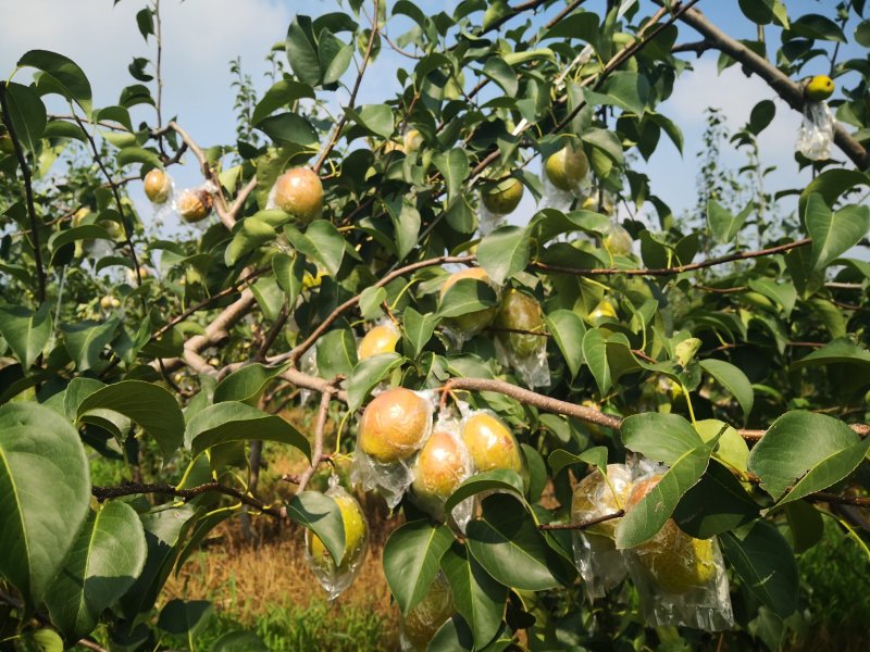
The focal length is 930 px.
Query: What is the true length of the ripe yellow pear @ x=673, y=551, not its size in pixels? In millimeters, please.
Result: Probably 105 millimeters.
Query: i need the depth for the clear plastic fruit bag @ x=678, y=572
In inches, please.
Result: 32.5 inches.
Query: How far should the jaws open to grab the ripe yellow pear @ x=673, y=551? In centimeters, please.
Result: roughly 6.4 centimeters
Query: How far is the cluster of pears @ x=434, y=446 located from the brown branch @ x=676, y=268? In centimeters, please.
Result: 38.3 centimeters
